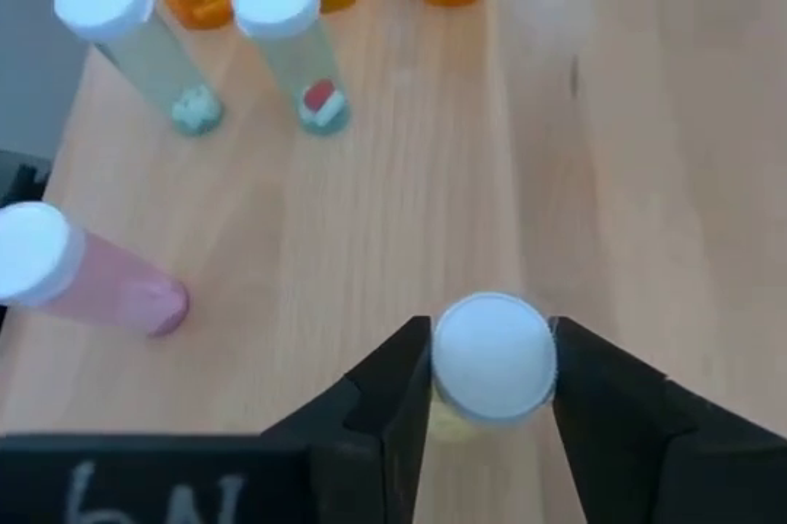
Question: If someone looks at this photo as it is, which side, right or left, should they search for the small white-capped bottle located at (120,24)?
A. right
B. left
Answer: B.

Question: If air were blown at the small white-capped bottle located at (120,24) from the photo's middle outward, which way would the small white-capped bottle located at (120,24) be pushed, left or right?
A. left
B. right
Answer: A.

